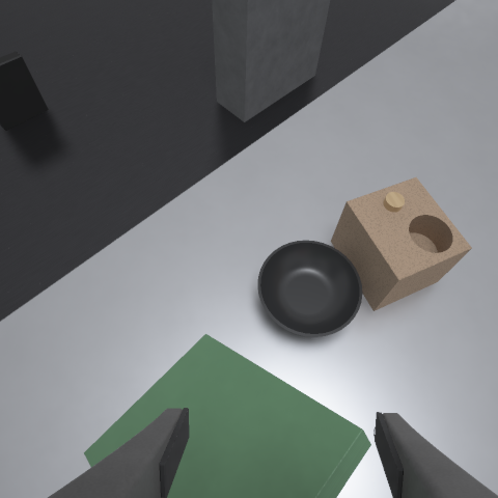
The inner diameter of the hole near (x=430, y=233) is 45 millimetres.
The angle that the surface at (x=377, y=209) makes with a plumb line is 90°.
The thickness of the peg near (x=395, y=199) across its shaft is 20 millimetres.
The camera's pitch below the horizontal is 60°.
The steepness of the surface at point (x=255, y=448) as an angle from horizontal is 39°.
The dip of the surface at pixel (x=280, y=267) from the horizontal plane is 44°.
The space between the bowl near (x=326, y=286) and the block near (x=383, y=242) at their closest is 5 millimetres.
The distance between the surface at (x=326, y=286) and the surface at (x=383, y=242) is 87 millimetres.
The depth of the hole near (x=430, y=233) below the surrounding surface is 34 millimetres.
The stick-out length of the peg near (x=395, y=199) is 8 millimetres.
